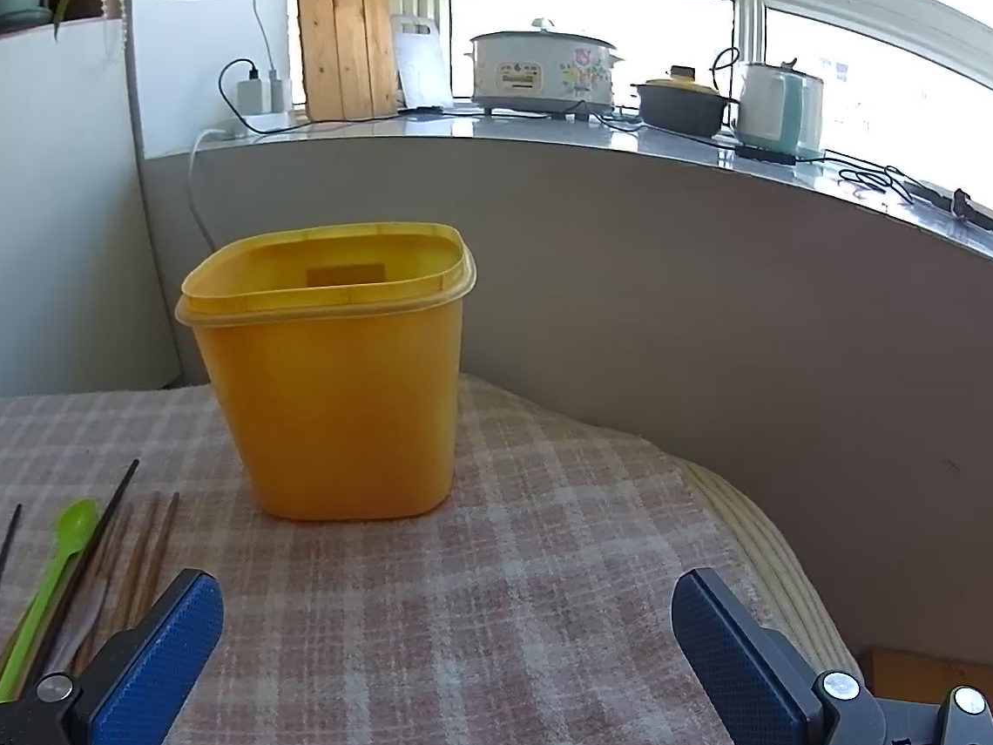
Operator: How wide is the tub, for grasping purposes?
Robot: 119 mm
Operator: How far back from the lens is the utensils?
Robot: 241 mm
